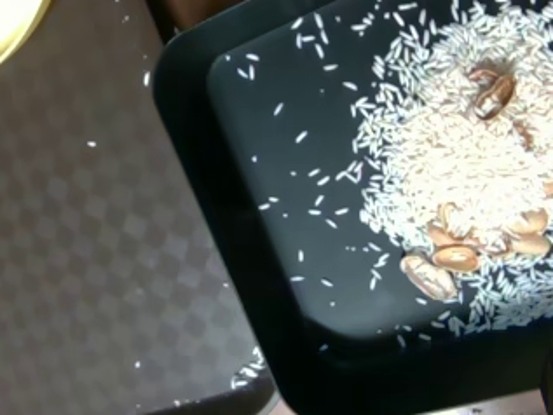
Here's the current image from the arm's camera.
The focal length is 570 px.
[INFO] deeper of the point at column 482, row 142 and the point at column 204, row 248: The point at column 204, row 248
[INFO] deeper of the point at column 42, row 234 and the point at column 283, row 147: The point at column 42, row 234
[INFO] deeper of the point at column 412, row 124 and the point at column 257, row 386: The point at column 257, row 386
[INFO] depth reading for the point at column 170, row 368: 0.317m
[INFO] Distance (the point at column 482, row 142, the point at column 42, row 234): 0.236m
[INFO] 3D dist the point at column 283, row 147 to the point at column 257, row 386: 0.128m
